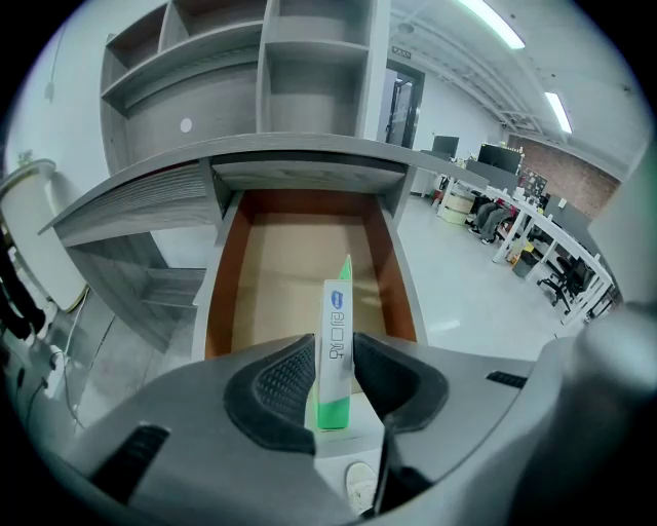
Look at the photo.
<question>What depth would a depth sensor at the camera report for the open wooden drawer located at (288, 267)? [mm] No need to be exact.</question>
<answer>195</answer>
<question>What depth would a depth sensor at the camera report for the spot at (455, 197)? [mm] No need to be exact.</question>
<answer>1881</answer>
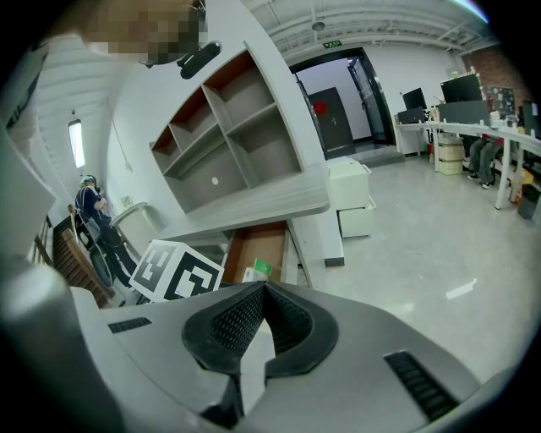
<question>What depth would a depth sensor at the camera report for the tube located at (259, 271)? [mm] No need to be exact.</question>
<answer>270</answer>
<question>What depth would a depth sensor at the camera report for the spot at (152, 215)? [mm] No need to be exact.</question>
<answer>1330</answer>
